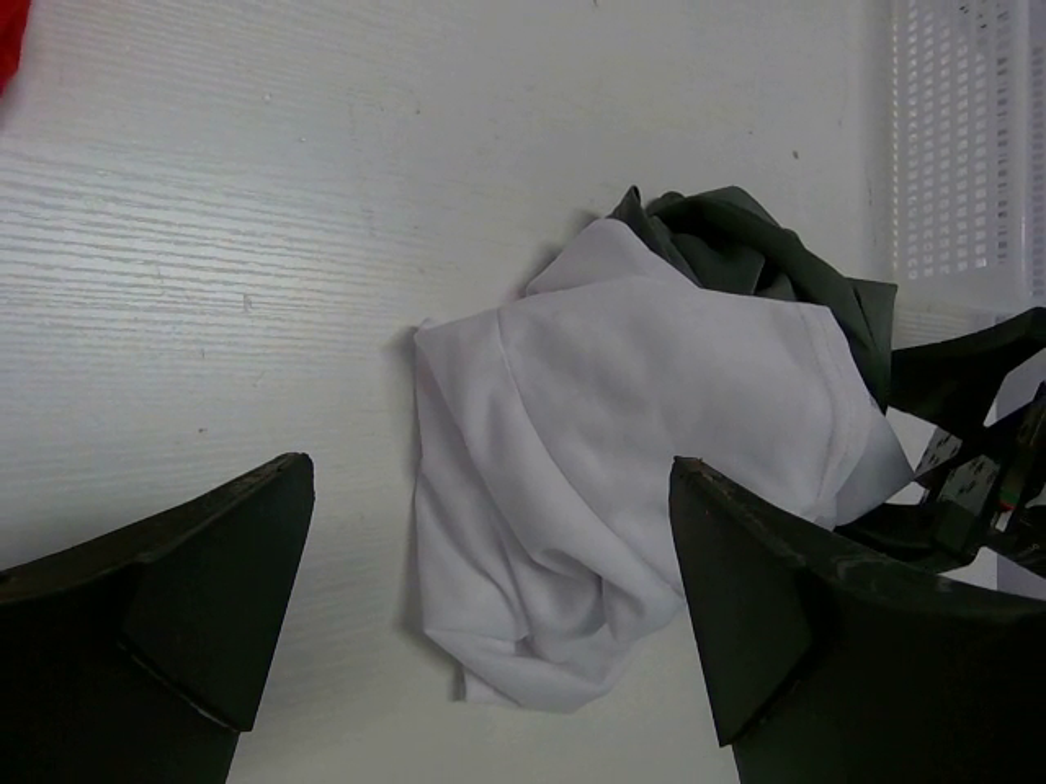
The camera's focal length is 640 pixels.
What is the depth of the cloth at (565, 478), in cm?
27.7
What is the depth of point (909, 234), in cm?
53.9
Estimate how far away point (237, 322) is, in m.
0.25
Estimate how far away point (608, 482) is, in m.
0.27
